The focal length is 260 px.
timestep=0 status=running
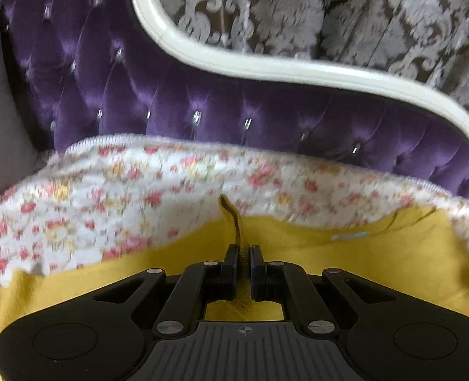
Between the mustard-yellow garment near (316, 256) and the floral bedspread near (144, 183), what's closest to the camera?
The mustard-yellow garment
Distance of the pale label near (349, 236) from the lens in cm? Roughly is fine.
30 centimeters
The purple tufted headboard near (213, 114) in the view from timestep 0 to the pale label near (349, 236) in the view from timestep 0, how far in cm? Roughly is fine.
30 centimeters
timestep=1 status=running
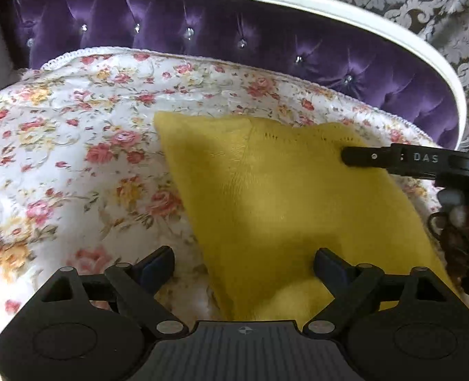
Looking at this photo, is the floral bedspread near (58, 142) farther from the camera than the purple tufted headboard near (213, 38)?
No
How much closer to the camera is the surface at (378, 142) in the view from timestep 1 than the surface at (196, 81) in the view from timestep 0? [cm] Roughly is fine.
7 centimeters
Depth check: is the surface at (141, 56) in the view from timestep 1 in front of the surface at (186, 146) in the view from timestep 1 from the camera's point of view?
No
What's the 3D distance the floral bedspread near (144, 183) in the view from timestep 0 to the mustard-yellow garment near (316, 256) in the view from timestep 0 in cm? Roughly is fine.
25 centimeters
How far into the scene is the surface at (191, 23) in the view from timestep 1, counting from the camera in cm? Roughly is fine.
36 centimeters
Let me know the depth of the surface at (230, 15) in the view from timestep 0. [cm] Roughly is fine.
39 centimeters
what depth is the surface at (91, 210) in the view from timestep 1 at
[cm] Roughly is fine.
16 centimeters
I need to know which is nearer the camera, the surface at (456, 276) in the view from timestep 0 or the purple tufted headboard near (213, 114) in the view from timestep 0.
The surface at (456, 276) in the view from timestep 0
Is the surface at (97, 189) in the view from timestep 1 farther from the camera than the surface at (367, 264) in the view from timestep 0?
No
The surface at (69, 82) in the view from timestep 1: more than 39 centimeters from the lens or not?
No
